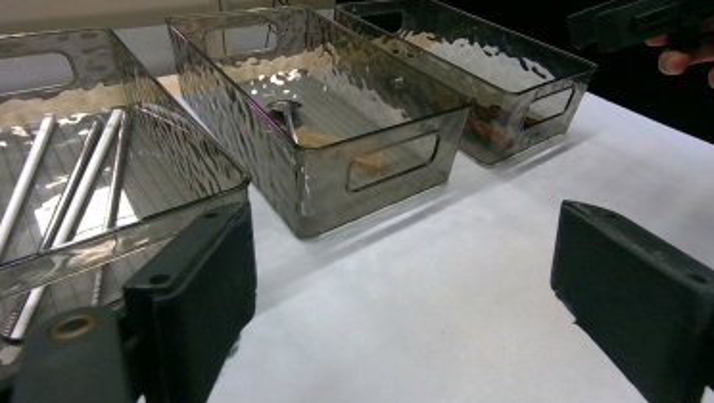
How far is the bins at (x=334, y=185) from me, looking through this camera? 27.5 cm
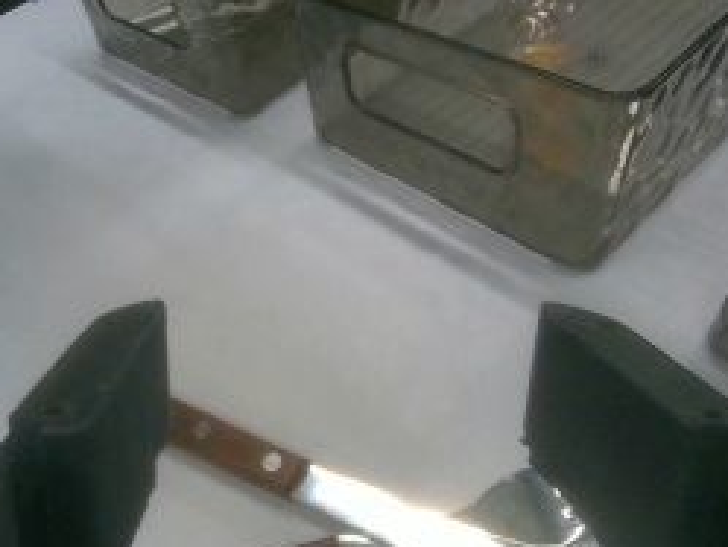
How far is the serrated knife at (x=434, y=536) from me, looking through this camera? 18.1 cm
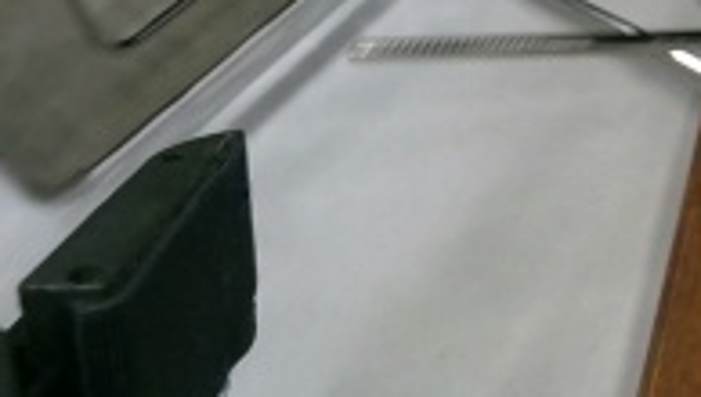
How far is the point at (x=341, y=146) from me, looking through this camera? 22.0 cm
